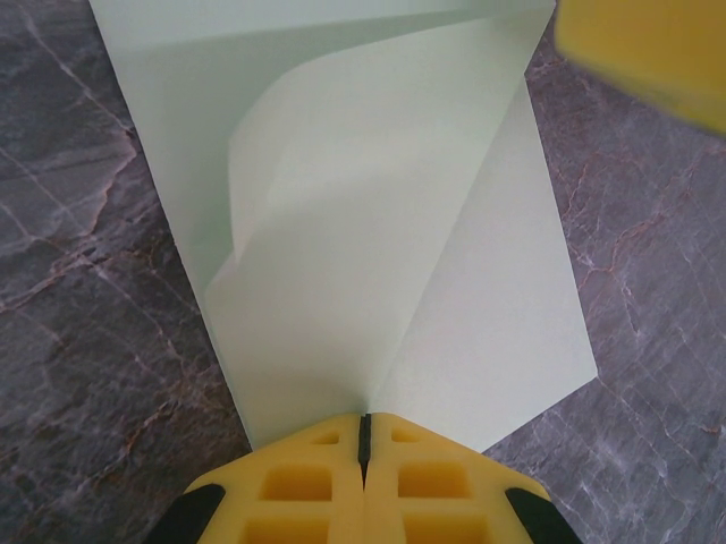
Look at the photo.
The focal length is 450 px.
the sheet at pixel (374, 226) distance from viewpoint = 0.10 meters
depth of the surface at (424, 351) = 0.10 meters
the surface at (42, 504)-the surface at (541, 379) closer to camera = the surface at (42, 504)
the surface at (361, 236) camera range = 0.09 meters
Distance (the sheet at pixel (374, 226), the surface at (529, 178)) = 0.05 meters
